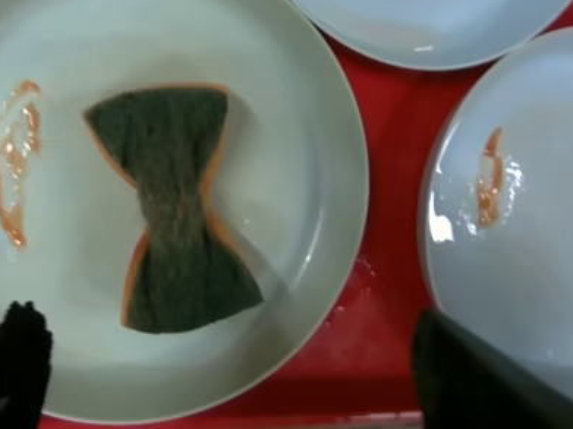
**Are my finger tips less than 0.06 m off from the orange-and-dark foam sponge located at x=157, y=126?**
No.

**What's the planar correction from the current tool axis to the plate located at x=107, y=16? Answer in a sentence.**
It's 0.050 m left and 0.042 m up.

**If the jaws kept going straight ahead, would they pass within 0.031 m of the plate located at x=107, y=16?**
No.

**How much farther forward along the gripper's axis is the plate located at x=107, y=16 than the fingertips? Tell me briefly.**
Around 0.131 m to go.

